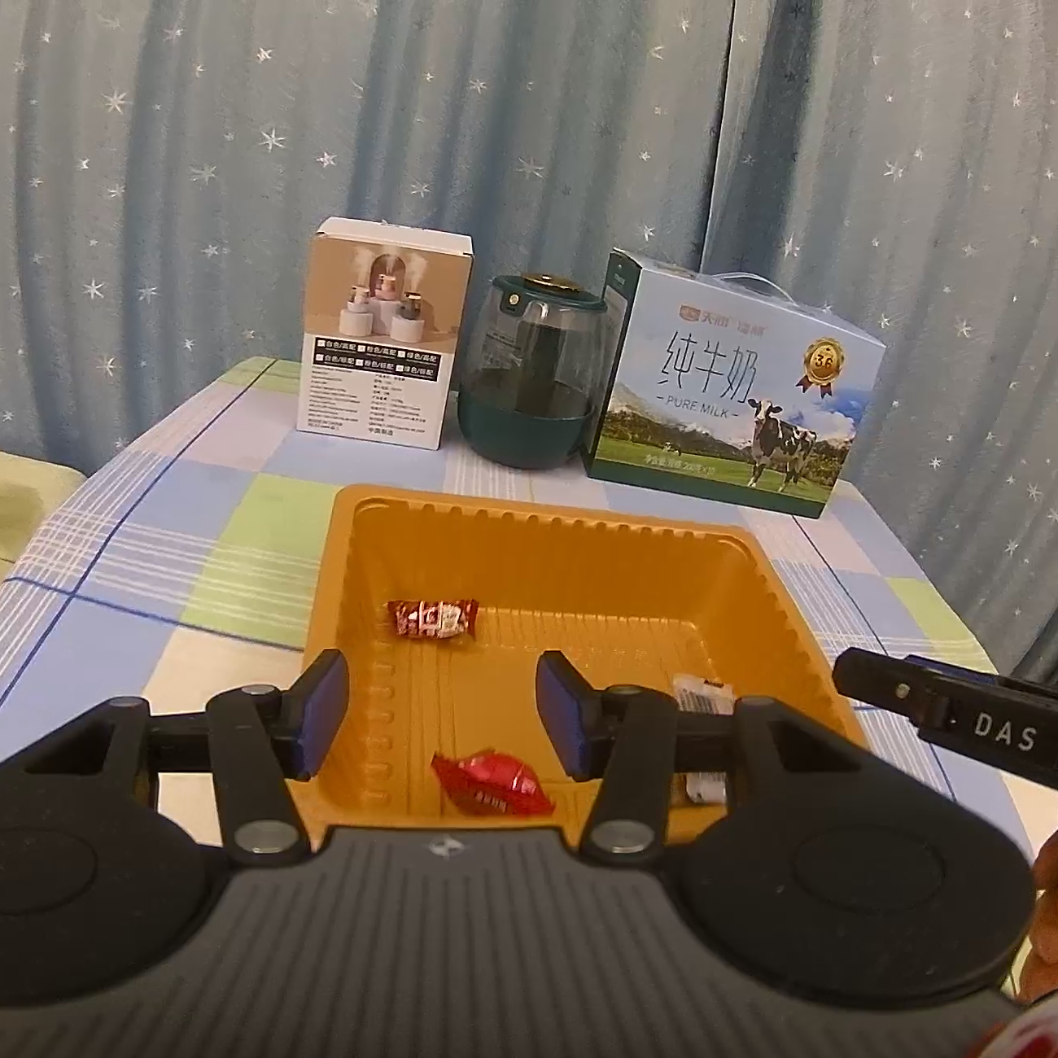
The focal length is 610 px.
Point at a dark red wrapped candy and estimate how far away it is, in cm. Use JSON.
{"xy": [433, 619], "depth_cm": 34.4}
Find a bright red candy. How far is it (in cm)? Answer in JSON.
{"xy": [494, 782], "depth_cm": 22.4}
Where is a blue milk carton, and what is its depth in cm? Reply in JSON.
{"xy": [738, 408], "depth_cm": 52.0}
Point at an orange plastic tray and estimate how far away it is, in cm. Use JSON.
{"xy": [543, 534], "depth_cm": 36.4}
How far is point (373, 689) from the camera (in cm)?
31.6
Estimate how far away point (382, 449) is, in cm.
54.9
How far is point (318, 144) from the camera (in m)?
0.607
